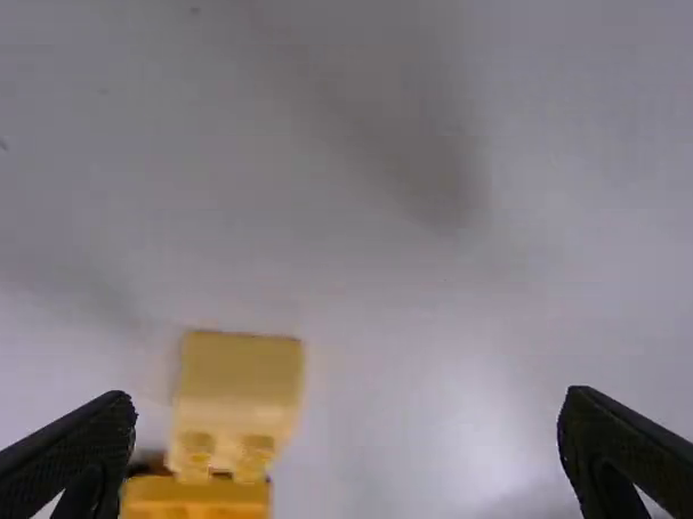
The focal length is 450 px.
Taken left-right from the claw, the block @ <239, 389> is located 3 cm left.
Depth-wise, along the approach, the block @ <239, 389> lies in front of the fingers by 2 cm.
